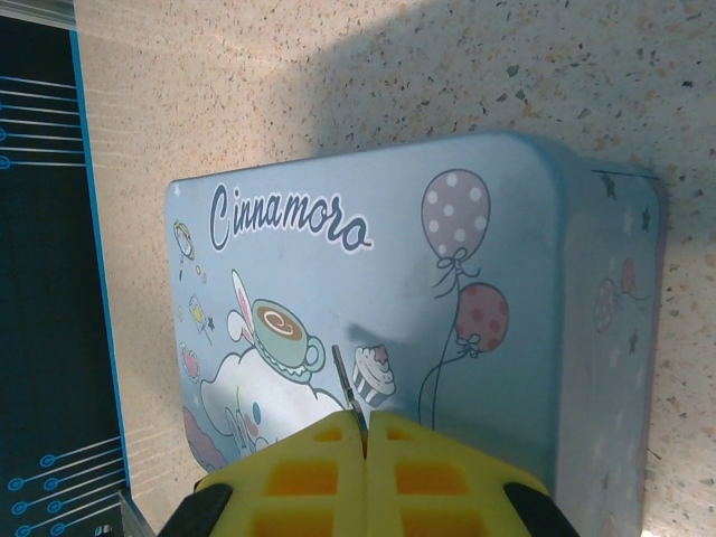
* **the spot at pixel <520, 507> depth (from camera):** 2 inches
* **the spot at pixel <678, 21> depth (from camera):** 4 inches
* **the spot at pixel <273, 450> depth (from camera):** 3 inches
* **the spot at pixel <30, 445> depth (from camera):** 24 inches
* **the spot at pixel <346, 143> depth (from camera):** 8 inches
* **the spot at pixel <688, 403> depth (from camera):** 5 inches
